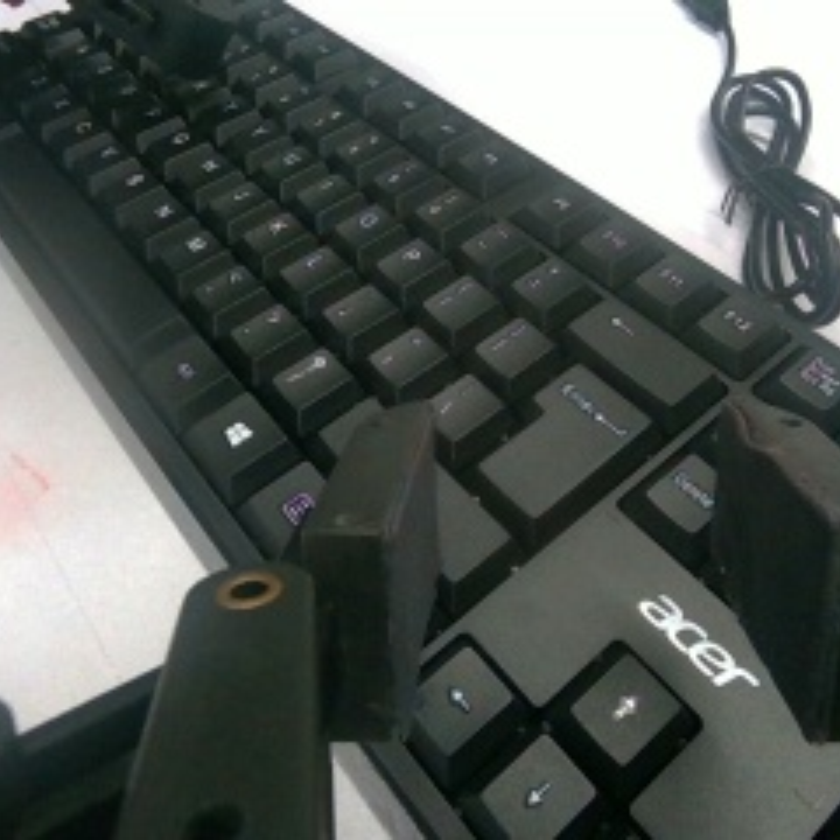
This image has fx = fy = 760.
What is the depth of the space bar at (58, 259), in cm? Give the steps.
True size ~ 2.3 cm
Opposite edges: (32, 283), (101, 223)
Size in the image = sqrt((101 - 32)**2 + (283 - 223)**2) = 91 px
Depth = focal length * true size / size in the image = 760 * 2.3 / 91 = 19.2 cm
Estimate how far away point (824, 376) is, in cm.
15.8
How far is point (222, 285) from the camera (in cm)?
18.3
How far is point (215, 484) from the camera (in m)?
0.152
